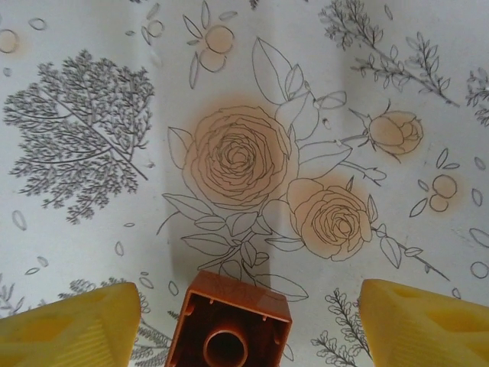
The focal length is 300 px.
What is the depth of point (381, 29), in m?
0.108
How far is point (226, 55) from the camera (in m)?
0.109
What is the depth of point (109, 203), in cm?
11.0
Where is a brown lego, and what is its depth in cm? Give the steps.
Pixel: (234, 324)
Endpoints: (179, 317), (284, 347)
Apparent size = sqrt((284 - 179)**2 + (347 - 317)**2) = 109 px
Physical size ~ 3.1 cm
Depth = focal length * physical size / apparent size = 300 * 3.1 / 109 = 8.5 cm
